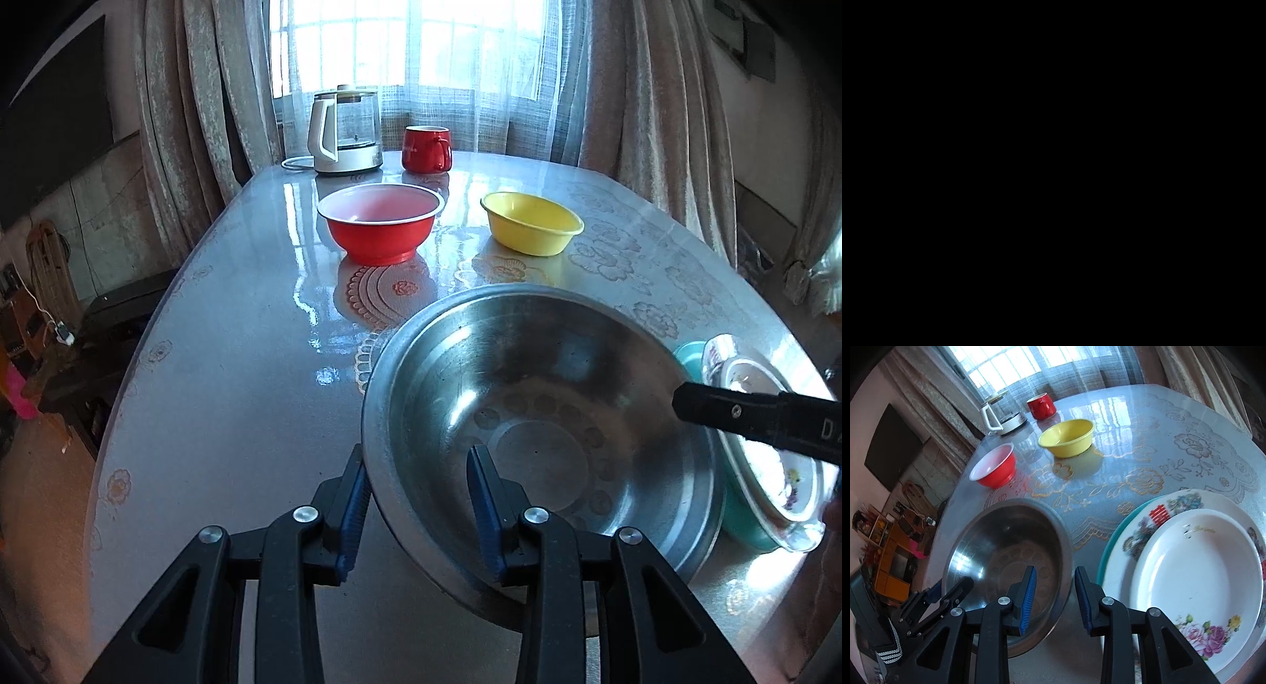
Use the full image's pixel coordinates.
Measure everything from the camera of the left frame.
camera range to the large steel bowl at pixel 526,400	182 millimeters
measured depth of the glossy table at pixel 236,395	184 millimeters
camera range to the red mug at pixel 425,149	463 millimeters
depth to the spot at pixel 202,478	145 millimeters
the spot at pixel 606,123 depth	712 millimeters
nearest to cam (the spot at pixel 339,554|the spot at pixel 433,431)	the spot at pixel 339,554
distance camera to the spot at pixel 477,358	175 millimeters
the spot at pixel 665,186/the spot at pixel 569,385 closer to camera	the spot at pixel 569,385
